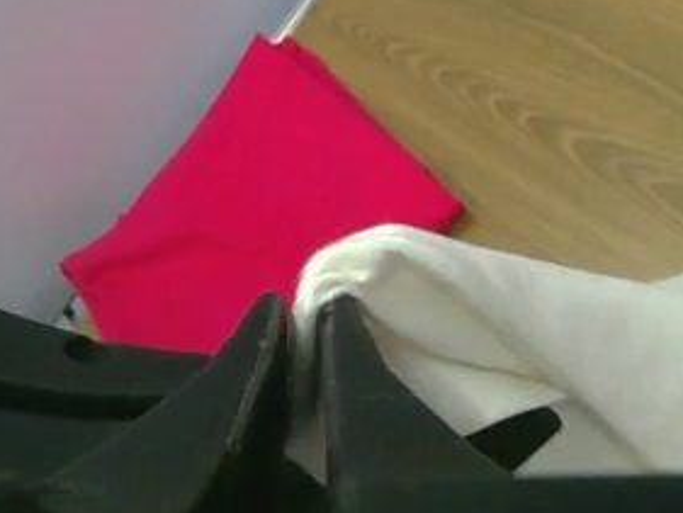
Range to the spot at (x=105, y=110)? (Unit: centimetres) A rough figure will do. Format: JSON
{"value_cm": 72}
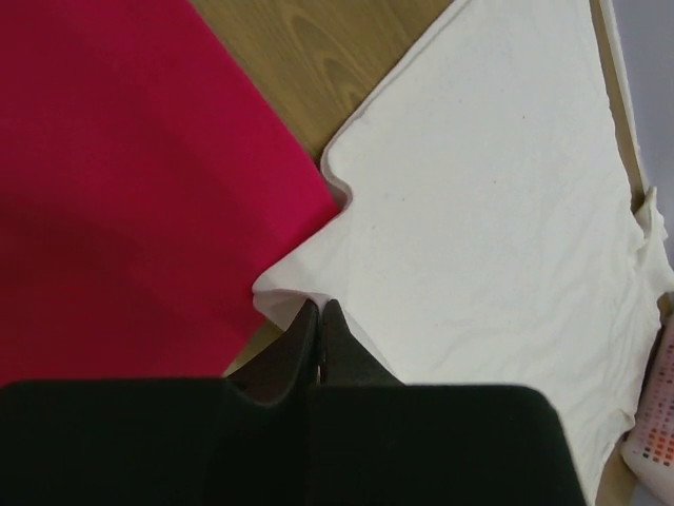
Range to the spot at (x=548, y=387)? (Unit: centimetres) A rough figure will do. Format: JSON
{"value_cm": 45}
